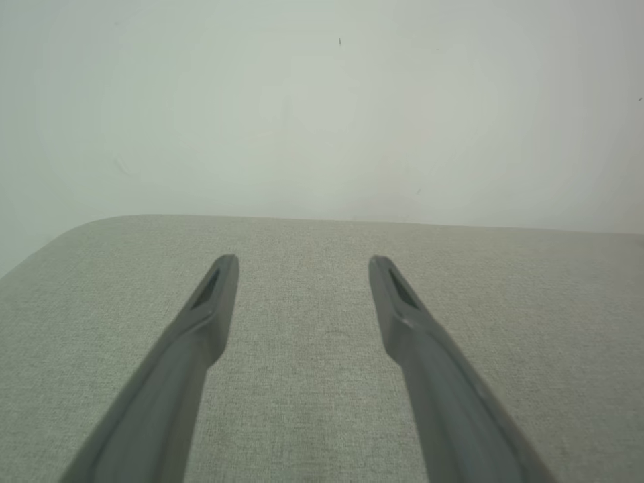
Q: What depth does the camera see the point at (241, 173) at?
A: 0.628 m
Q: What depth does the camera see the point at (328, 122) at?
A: 0.603 m
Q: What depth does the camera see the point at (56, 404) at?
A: 0.195 m
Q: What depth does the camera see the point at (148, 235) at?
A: 0.406 m
